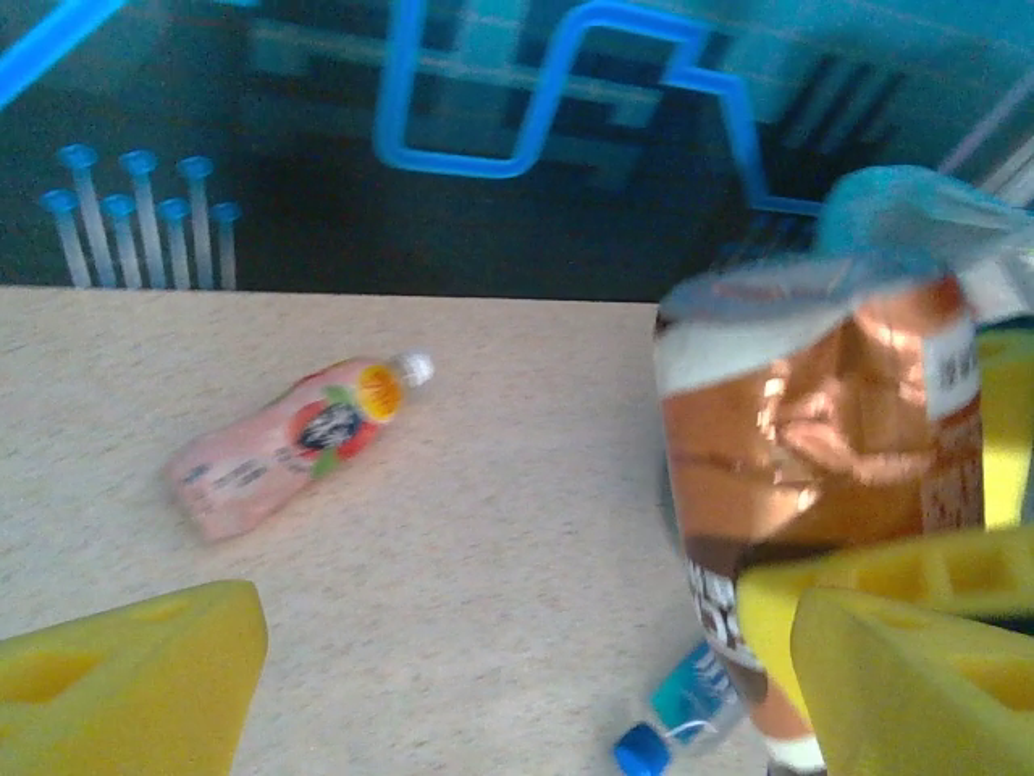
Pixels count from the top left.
Question: A vertical partition drawn in the image halfway between the pink bottle @ (x=283, y=453) and the brown bottle @ (x=808, y=437) splits the picture in two. Which part holds the pink bottle @ (x=283, y=453): right or left?
a: left
b: right
Answer: a

Question: Of two statements, 'the brown bottle @ (x=808, y=437) is left of the centre' and 'the brown bottle @ (x=808, y=437) is right of the centre', which is true, the second or the first?
a: the second
b: the first
Answer: a

Question: If the two objects were actually the same size, which would look smaller in the image, the brown bottle @ (x=808, y=437) or the pink bottle @ (x=283, y=453)?
a: the brown bottle
b: the pink bottle
Answer: b

Question: If the true camera distance of the pink bottle @ (x=283, y=453) were mistakenly recorded as the distance of the brown bottle @ (x=808, y=437), would the recorded value for the brown bottle @ (x=808, y=437) be too low or too high?
a: too high
b: too low
Answer: a

